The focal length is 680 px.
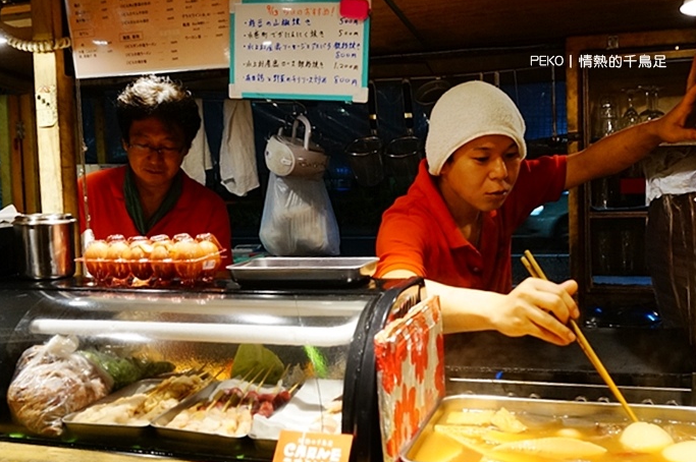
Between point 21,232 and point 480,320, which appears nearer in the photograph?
point 480,320

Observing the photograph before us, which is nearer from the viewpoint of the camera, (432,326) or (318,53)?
(432,326)

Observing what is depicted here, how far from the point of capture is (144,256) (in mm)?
2294

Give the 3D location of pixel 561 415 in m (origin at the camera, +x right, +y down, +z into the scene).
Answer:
(0.61, 0.53, 1.92)

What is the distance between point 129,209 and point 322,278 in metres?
1.71

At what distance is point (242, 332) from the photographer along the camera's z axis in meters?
1.92

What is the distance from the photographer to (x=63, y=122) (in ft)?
9.74

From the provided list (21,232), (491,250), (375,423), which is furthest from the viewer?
(491,250)

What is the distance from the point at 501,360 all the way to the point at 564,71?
2.87 metres

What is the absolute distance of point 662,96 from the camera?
4.85 metres

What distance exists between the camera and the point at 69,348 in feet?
7.01

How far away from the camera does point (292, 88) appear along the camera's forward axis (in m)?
2.59

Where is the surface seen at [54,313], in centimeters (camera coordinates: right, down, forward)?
(-92, 26, 216)

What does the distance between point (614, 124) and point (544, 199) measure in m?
1.56

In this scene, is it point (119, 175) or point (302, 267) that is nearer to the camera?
point (302, 267)

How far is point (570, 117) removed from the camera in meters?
4.50

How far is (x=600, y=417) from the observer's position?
188 centimetres

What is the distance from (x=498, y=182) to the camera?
2.75 metres

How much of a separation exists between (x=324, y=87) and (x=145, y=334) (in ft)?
3.68

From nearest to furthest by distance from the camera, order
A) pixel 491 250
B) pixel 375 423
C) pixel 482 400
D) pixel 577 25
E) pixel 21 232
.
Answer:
pixel 375 423 < pixel 482 400 < pixel 21 232 < pixel 491 250 < pixel 577 25

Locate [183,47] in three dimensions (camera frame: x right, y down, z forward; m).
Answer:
(-0.66, -0.74, 2.79)

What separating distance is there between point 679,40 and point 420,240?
2.72 m

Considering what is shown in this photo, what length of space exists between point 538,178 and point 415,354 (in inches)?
74.8
